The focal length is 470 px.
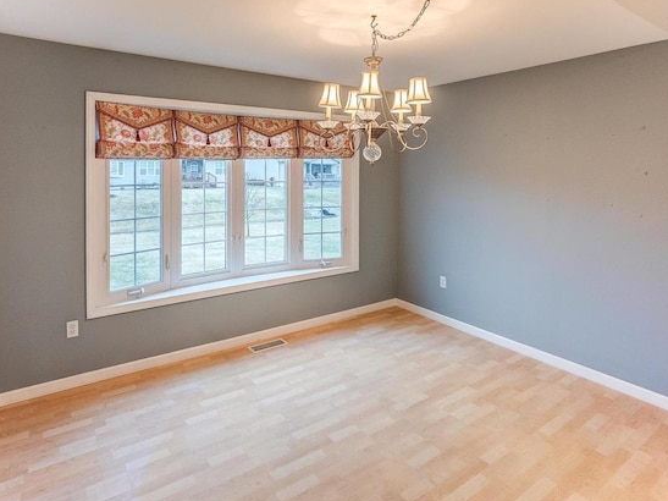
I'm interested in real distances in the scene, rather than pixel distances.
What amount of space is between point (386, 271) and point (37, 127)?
11.5ft

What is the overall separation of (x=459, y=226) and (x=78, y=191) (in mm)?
3272

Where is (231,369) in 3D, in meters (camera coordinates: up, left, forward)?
(-0.94, 0.81, 3.67)

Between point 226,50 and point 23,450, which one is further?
point 226,50

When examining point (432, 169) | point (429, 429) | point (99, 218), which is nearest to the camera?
point (429, 429)

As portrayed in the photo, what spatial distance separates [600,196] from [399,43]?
72.3 inches

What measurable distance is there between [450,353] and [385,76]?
2.44 m

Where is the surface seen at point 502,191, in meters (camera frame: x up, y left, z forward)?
(0.52, -1.48, 4.12)

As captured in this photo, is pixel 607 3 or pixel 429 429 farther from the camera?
pixel 429 429

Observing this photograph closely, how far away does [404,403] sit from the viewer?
3.17 meters

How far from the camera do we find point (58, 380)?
3.28 metres

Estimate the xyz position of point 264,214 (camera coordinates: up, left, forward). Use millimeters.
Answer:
(339, 655, 4391)

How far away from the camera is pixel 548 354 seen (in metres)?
3.87

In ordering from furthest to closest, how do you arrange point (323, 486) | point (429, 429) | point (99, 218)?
point (99, 218) → point (429, 429) → point (323, 486)

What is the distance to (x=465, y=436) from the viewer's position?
278cm

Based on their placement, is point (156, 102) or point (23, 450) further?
point (156, 102)

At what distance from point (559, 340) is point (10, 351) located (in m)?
4.04

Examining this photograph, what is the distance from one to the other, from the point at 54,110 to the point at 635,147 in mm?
3949

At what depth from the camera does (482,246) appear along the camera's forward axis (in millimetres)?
4341

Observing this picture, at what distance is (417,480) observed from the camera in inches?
94.1

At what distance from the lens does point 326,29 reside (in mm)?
2801

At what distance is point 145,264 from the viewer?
3735 mm

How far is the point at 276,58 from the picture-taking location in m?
3.47
